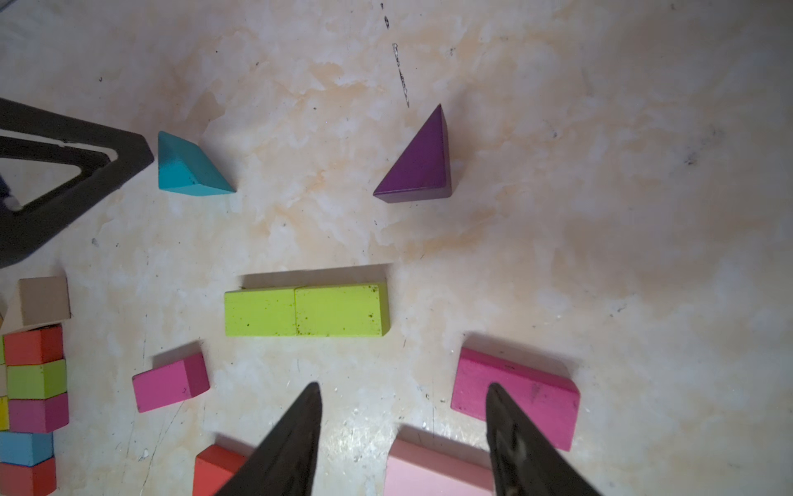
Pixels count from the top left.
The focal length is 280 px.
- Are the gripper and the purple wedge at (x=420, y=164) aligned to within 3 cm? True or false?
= false
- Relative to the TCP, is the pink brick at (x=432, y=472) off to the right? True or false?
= true
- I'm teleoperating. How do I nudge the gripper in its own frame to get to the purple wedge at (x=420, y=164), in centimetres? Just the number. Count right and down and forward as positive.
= 1.0, -5.7, 8.7
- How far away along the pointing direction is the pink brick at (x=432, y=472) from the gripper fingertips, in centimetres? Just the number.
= 2.4
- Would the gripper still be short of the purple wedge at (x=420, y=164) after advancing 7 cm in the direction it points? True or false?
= true
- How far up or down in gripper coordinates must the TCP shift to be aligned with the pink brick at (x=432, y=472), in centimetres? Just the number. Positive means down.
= 8.9
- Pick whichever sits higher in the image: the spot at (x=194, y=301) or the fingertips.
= the spot at (x=194, y=301)
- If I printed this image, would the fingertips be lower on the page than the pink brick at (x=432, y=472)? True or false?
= false
